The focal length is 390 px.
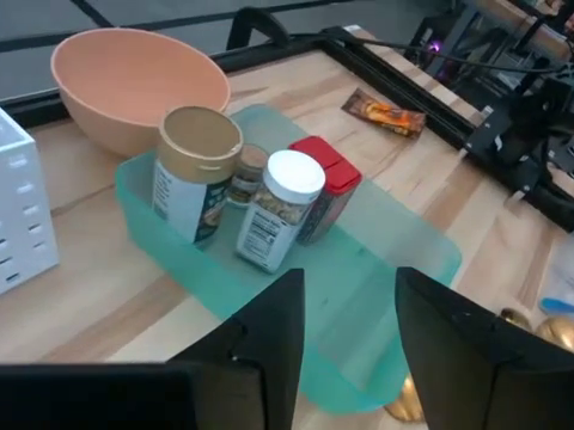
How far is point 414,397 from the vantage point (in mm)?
305

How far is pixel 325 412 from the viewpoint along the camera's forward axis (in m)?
0.289

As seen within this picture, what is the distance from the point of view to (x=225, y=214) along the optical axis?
38.3cm

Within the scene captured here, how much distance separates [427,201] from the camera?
500mm

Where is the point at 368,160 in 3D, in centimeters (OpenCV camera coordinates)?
(11.1, -7.4, 51.8)

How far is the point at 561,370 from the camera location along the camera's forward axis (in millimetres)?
42

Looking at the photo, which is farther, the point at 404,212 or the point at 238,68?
the point at 238,68

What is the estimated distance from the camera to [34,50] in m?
1.823

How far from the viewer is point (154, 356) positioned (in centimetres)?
28.3

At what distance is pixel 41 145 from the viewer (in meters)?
0.375

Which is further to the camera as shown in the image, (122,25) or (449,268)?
(122,25)

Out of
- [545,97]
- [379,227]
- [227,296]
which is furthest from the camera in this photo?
[545,97]

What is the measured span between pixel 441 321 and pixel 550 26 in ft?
6.547

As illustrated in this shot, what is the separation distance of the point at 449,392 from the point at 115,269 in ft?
0.975

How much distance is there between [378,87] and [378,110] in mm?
89

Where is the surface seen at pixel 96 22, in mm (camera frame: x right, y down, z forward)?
(-996, -1015, 2121)

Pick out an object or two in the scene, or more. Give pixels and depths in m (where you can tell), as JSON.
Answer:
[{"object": "red-capped container", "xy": [331, 180]}, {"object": "white-lidded spice jar", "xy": [276, 206], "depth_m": 0.290}, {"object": "tan-lidded jar", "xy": [195, 171], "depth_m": 0.268}]

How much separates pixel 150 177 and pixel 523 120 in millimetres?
519
